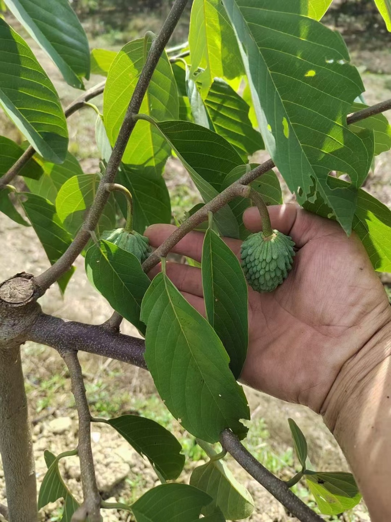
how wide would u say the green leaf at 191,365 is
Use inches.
1.8 in
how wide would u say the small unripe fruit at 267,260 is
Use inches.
1.4 in
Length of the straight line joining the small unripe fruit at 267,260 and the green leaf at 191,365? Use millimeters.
87 mm
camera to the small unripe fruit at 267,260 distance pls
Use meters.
0.460 m
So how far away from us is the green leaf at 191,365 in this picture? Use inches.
16.7 in
